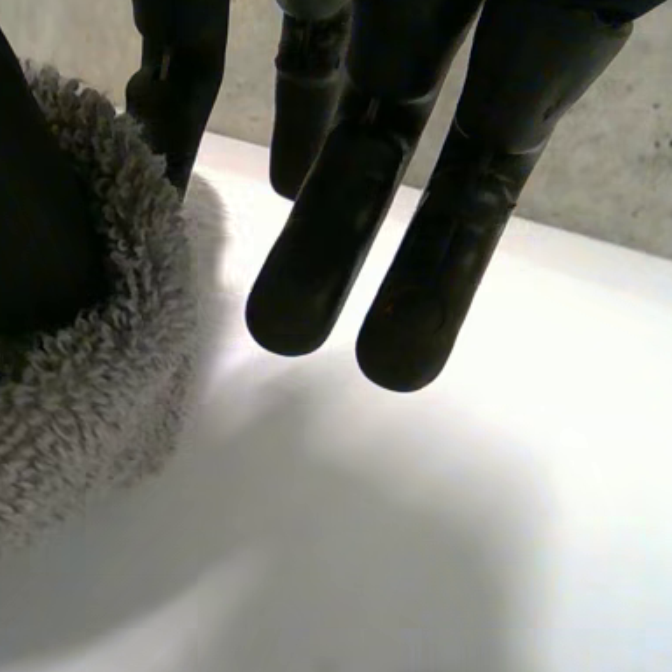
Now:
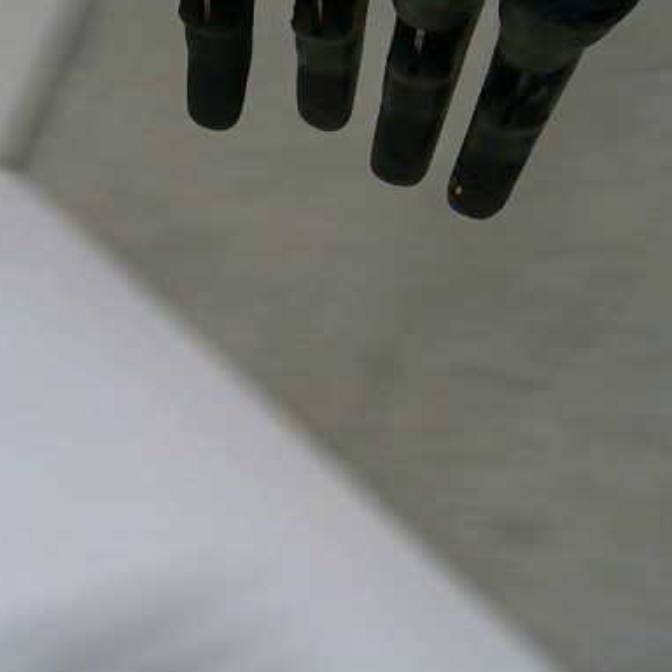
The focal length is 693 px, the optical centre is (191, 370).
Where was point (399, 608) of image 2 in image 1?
[582, 265]
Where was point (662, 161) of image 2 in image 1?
out of view
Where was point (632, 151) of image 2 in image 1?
out of view
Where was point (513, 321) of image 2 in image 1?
out of view
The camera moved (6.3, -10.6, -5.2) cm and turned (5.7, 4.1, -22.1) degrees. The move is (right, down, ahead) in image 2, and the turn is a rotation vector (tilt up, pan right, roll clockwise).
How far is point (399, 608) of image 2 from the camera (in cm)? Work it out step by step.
In image 1: (582, 265)
Lens distortion: small
With the camera's turn undone = (582, 265) rotated by (-5.7, -4.1, 22.1) degrees = (518, 475)
Shift in y = 475 - 608 = -133 px
Pixels from centre = 475 - 370 = 105 px
Depth = (focal length * move down - pixels from centre * move ahead) / shift = (693 * (-10.6) - 105 * (-5.2)) / (-133) = (-7345.8 - (-546)) / (-133) = -6799.8 / (-133) = 51.1 cm
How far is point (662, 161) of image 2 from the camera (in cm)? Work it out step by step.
In image 1: out of view, so can't triangulate
Depth ~ 51.6 cm
